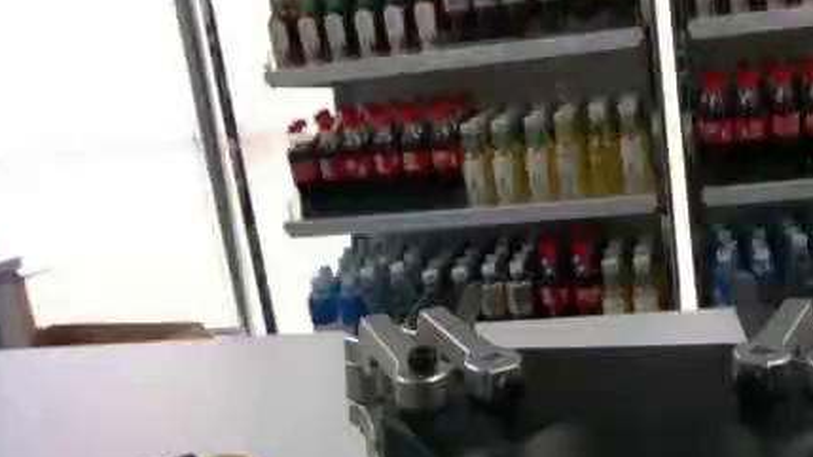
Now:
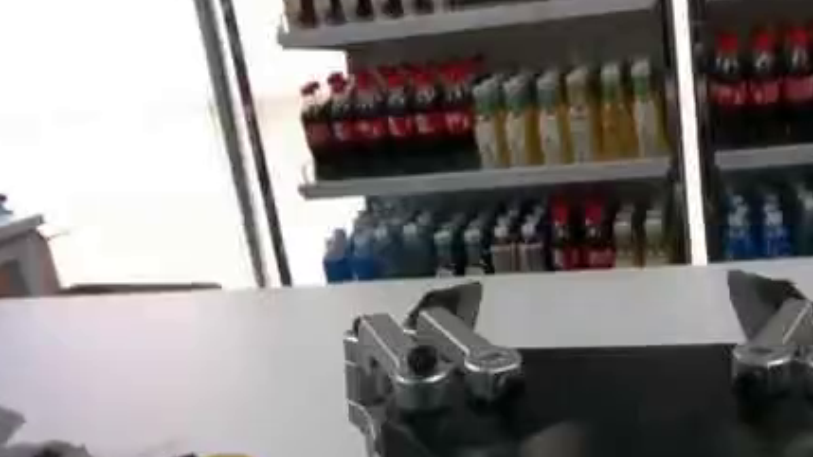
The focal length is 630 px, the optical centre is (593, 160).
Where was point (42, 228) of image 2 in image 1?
[21, 270]
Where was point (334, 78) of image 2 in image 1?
[322, 115]
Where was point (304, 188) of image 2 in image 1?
[289, 225]
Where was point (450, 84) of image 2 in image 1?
[437, 121]
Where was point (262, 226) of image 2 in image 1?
[246, 263]
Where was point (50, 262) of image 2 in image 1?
[26, 302]
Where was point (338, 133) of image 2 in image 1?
[324, 170]
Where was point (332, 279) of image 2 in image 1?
[317, 319]
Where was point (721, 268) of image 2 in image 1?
[709, 311]
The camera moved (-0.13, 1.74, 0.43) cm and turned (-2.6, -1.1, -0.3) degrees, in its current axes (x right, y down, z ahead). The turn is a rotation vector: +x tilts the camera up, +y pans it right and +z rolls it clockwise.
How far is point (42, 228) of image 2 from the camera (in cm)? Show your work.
Same point in image 1: (21, 270)
Lens distortion: small
With the camera's turn undone = (21, 270) rotated by (2.6, 1.1, 0.3) degrees = (46, 236)
Disparity in y = 236 - 228 = 8 px, too small to triangulate
Estimated depth: about 248.1 cm
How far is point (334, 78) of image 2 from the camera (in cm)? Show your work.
Same point in image 1: (322, 115)
Lens distortion: small
With the camera's turn undone = (322, 115) rotated by (2.6, 1.1, 0.3) degrees = (335, 85)
Disparity in y = 85 - 78 = 7 px, too small to triangulate
Estimated depth: about 159.0 cm
